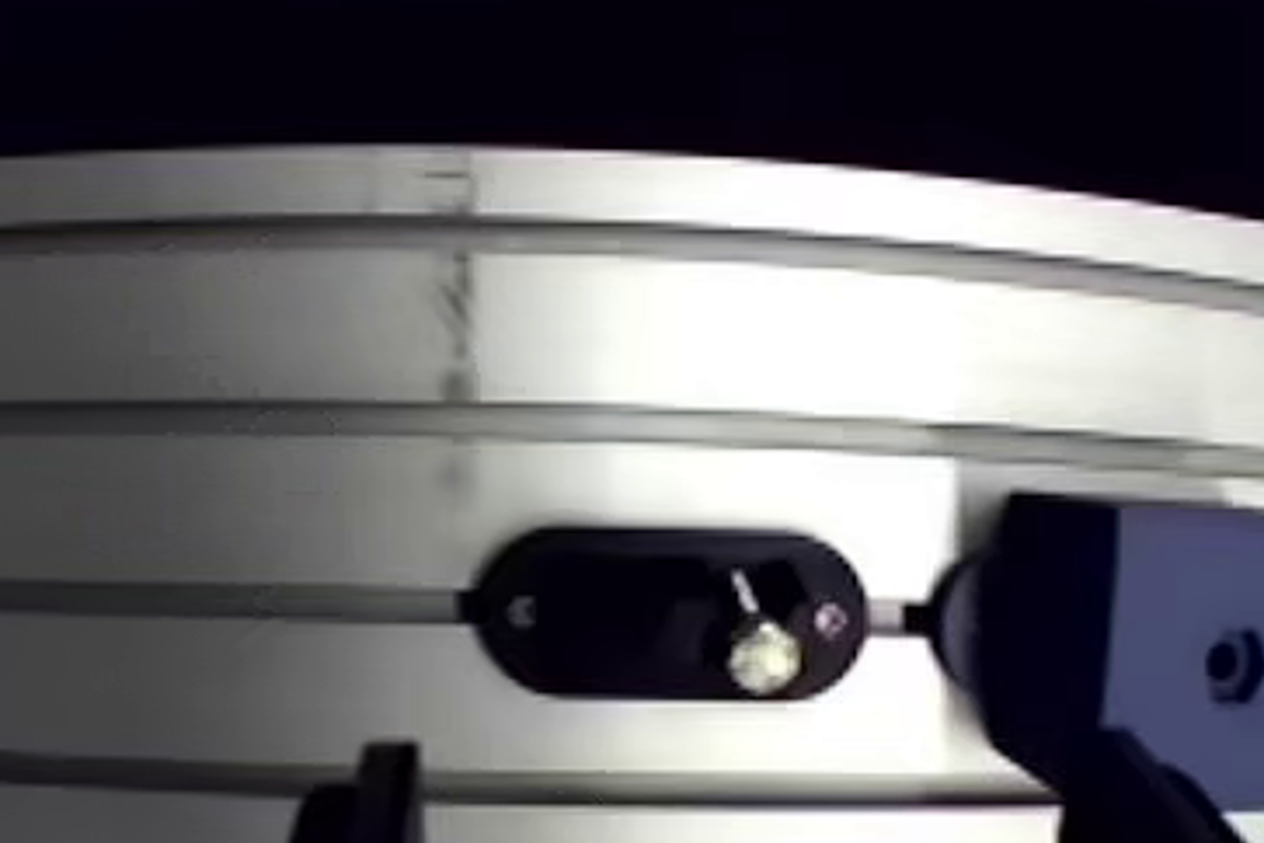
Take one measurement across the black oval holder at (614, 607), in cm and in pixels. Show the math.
Real span ≈ 4.5 cm
Edges: (666, 527), (666, 698)
Apparent span = 698 - 527 = 171 px
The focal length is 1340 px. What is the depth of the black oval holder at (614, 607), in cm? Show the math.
Depth = focal length × real span / apparent span = 1340 × 4.5 / 171 = 35.3 cm
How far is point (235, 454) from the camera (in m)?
0.353
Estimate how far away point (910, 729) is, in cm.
36.6
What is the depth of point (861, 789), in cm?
37.4
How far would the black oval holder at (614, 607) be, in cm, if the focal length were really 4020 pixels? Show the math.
Depth = focal length × real span / apparent span = 4020 × 4.5 / 171 = 105.8 cm
